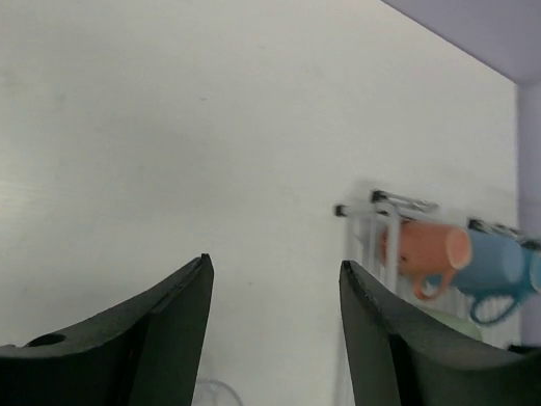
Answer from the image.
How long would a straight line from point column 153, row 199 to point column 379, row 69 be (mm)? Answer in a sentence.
The segment joining point column 153, row 199 and point column 379, row 69 has a length of 382 mm.

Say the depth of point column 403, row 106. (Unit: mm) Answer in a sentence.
The camera sees point column 403, row 106 at a depth of 610 mm.

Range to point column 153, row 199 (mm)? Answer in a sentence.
The image puts point column 153, row 199 at a depth of 394 mm.

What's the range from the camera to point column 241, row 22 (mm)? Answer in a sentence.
From where the picture was taken, point column 241, row 22 is about 465 mm away.

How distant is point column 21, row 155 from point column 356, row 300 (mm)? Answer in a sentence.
The straight-line distance between point column 356, row 300 and point column 21, row 155 is 327 mm.

